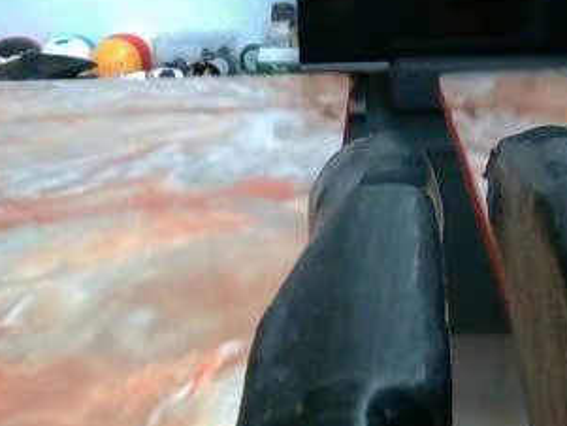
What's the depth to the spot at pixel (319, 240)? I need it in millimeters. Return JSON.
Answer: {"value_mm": 76}
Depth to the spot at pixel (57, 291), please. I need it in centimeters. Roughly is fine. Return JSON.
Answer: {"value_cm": 47}
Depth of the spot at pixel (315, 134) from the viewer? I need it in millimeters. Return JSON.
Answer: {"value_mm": 717}
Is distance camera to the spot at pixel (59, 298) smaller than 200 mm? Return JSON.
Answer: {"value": false}
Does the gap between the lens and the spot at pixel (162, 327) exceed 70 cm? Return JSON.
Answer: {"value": false}
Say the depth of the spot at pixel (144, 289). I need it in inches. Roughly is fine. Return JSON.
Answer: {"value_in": 18}
